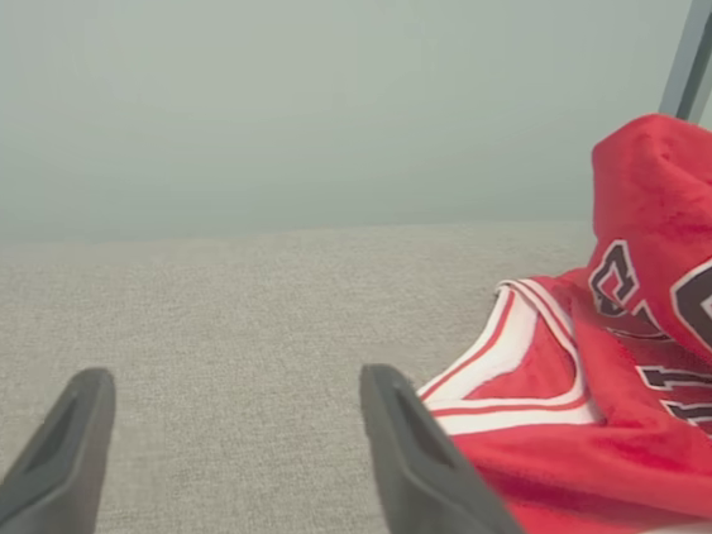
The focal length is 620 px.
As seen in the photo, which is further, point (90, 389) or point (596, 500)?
point (596, 500)

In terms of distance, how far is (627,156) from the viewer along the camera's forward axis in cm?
30.1

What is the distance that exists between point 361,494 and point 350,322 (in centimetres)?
12.3

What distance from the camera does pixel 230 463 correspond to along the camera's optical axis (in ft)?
0.76

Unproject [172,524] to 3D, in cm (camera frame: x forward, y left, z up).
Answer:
(20.5, 6.4, -9.1)

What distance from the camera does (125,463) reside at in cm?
22.6

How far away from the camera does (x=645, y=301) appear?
293 millimetres

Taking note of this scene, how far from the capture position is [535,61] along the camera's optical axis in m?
0.79

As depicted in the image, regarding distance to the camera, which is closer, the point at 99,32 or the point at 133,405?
the point at 133,405

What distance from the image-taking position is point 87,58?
0.66m

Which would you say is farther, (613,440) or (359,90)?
(359,90)

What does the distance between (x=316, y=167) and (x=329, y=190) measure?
1.35 inches

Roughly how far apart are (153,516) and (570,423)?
0.16 metres

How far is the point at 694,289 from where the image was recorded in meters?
0.27

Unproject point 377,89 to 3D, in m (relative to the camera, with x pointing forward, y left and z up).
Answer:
(0.758, -0.022, 0.202)

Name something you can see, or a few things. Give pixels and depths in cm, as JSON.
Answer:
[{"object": "grey cloth-covered table", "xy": [223, 299], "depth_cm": 35.1}]

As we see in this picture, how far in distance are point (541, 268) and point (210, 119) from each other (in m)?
0.45

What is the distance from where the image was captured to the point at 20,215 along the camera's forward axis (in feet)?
2.35
